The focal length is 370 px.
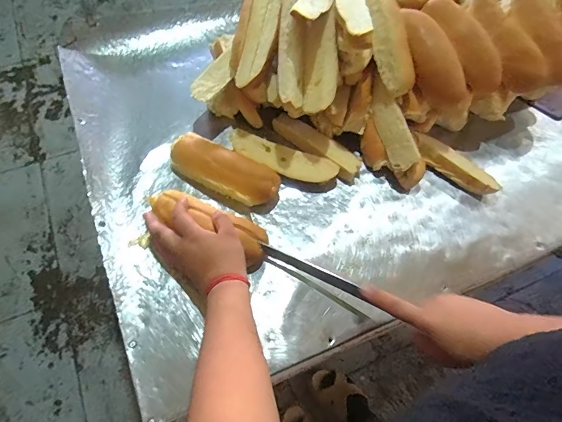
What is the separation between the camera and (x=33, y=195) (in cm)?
139.7

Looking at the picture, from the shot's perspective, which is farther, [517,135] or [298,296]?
[517,135]

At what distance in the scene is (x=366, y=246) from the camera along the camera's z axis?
18.96 inches

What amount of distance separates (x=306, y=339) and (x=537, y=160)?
45.8 centimetres

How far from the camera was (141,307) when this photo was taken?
433 millimetres

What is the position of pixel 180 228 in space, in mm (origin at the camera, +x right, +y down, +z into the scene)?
(-116, 21, 425)

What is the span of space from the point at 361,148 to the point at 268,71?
0.566ft

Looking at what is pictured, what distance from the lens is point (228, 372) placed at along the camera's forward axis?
0.935ft

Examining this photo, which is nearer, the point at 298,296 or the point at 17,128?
the point at 298,296

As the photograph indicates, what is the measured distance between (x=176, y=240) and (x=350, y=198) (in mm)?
242

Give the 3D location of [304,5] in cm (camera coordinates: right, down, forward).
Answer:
(2.8, -24.1, 43.4)

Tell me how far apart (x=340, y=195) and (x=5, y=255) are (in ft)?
4.316

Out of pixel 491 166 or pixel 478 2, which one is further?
pixel 491 166

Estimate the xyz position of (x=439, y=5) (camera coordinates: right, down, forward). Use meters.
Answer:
(0.217, -0.281, 0.504)

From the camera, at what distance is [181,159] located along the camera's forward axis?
497 mm

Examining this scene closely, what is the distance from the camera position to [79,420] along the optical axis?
1.103 m

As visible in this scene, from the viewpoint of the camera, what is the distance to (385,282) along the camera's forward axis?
0.458 meters

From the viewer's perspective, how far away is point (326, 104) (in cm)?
45.9

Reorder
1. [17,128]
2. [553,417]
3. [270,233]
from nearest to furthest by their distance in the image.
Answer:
[553,417] < [270,233] < [17,128]

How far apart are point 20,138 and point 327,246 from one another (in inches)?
62.08

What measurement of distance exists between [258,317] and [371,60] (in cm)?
36.7

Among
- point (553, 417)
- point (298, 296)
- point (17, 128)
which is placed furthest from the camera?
point (17, 128)

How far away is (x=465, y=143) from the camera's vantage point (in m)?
0.615
